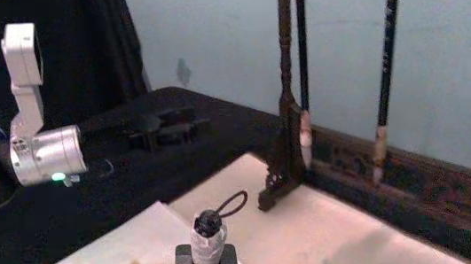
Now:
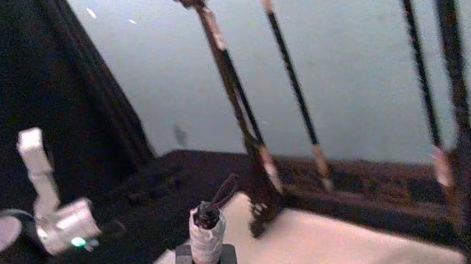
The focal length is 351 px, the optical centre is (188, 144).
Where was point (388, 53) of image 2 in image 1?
out of view
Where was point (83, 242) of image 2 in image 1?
[63, 177]
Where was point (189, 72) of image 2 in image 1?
[215, 1]
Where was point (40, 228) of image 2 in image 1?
[14, 152]
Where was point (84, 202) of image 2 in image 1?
[73, 131]
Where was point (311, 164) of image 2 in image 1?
[362, 146]
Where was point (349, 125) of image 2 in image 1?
[395, 106]
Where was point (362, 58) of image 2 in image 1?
[448, 29]
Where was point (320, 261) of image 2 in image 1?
[340, 257]
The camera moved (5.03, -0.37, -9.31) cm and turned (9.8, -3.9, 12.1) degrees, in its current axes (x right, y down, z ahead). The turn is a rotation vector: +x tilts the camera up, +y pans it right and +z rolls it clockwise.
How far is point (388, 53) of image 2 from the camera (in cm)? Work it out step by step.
Match in image 1: out of view, so can't triangulate
Depth by eye ≈ 45.4 cm
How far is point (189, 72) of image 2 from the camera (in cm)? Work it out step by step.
Match in image 1: (215, 1)
Lens distortion: small
Without the rotation = (215, 1) rotated by (-9.8, 3.9, -12.1) degrees = (214, 61)
Parallax in x = 214 - 189 = 25 px
Pixels from centre = 214 - 188 = 26 px
Depth = (focal length * move right - pixels from centre * move ahead) / parallax = (351 * 5.03 - 26 * (-9.31)) / 25 = (1765.53 - (-242.06)) / 25 = 2007.59 / 25 = 80.3 cm
